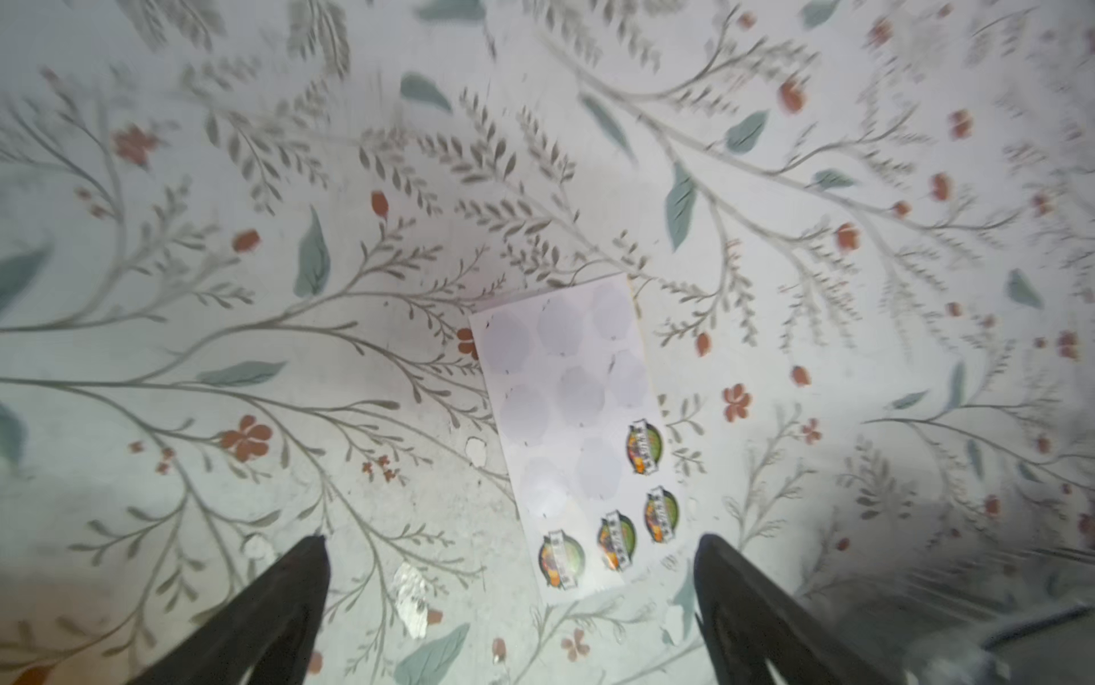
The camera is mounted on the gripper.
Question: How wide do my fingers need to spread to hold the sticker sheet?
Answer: 6.9 cm

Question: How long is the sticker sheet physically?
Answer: 11.9 cm

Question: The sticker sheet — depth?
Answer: 16.1 cm

